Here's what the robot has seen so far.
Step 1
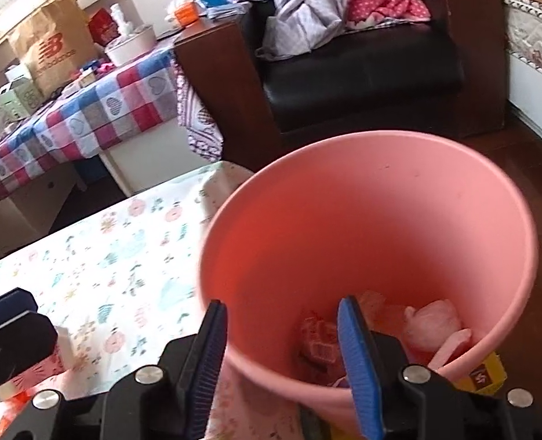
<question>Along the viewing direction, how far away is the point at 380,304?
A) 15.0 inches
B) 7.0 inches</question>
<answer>A</answer>
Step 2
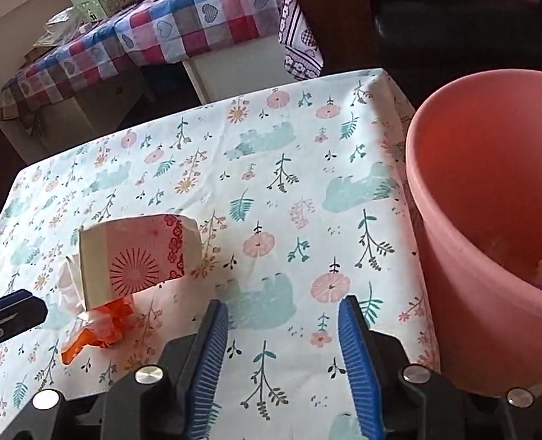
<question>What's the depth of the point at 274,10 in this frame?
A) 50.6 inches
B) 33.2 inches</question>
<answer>B</answer>
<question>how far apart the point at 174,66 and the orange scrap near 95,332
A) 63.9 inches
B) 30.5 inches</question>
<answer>A</answer>
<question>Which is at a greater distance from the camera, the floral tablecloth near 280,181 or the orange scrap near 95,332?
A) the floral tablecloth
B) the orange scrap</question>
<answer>A</answer>
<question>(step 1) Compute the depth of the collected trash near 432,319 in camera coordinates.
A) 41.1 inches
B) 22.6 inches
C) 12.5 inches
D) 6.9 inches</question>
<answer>C</answer>
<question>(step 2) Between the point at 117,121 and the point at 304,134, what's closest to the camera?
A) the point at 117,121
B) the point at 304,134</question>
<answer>B</answer>
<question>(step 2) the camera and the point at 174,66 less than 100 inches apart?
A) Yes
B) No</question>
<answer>A</answer>
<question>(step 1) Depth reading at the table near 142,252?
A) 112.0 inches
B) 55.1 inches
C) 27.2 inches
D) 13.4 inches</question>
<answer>D</answer>
